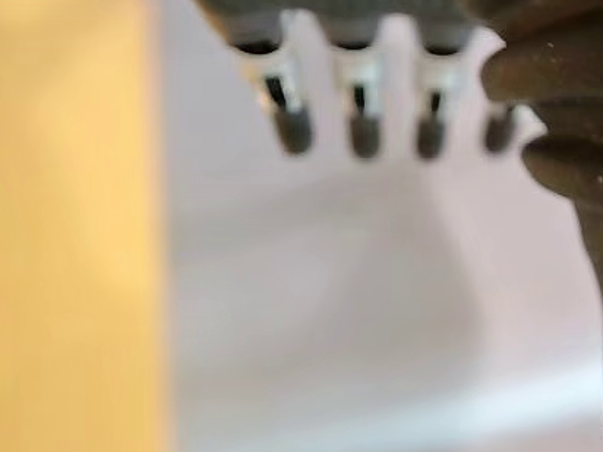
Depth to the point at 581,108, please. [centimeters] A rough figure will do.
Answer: 5 centimeters
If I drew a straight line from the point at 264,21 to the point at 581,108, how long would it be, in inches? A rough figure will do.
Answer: 3 inches
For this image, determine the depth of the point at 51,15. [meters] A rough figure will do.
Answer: 0.35 meters
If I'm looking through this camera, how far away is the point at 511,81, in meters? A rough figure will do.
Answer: 0.06 meters
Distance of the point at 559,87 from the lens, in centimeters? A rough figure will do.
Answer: 5 centimeters
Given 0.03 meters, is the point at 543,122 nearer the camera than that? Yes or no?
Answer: no
